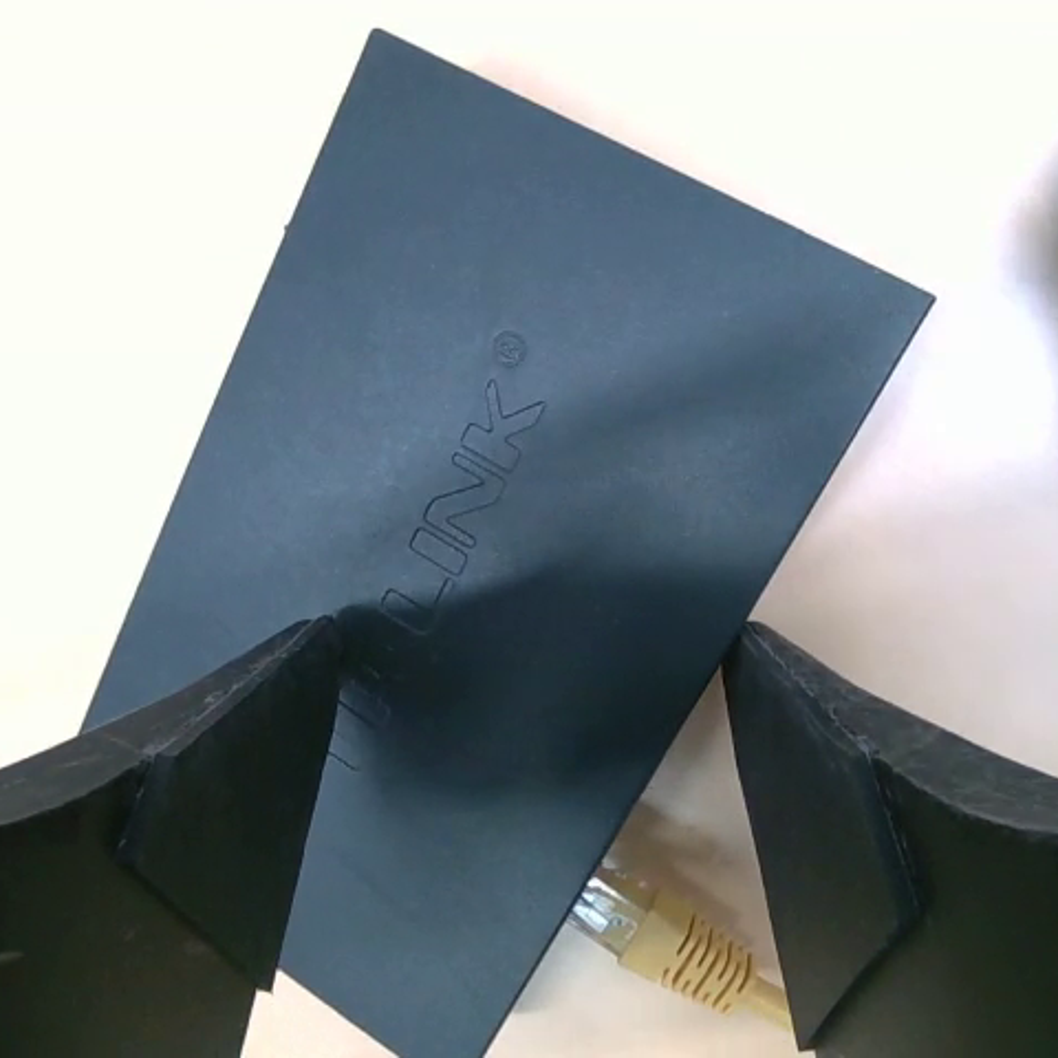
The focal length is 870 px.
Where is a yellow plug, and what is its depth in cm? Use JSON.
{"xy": [649, 926], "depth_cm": 15.6}
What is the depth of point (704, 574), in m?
0.13
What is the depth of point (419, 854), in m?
0.15
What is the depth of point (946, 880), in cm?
6.5
